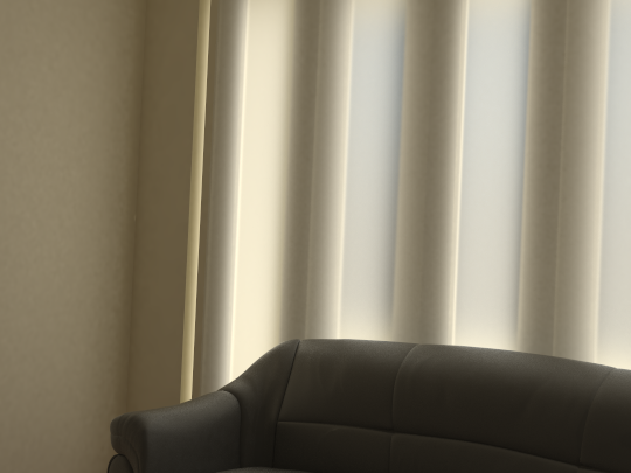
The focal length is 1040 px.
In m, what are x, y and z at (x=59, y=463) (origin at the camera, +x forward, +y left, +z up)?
(4.73, 1.17, -1.03)

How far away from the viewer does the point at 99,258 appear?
4.87 m

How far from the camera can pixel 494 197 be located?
12.9 ft

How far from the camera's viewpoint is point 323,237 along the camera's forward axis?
439cm

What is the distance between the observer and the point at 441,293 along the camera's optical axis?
407cm

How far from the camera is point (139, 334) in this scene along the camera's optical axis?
16.5 ft

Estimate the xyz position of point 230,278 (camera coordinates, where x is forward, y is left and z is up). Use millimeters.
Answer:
(4676, 383, -189)

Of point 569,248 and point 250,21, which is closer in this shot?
point 569,248

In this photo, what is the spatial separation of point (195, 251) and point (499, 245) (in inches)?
62.6

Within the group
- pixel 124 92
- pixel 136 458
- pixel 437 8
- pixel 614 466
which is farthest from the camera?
pixel 124 92

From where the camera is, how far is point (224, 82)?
4.71 meters

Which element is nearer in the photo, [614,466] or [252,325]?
[614,466]

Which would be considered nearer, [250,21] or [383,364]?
[383,364]

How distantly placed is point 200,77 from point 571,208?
1946mm

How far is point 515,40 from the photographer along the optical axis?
3.90 m

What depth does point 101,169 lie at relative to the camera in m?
4.85

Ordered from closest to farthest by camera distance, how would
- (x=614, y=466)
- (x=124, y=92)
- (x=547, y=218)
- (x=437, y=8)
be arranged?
(x=614, y=466), (x=547, y=218), (x=437, y=8), (x=124, y=92)

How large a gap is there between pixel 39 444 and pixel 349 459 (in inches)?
63.6

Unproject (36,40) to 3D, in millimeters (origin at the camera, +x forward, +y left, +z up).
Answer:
(4494, 1227, 864)

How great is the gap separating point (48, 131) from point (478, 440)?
234 cm

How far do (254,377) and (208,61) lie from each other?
5.12ft

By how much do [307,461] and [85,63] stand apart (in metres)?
2.12

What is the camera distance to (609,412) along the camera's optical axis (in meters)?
3.28
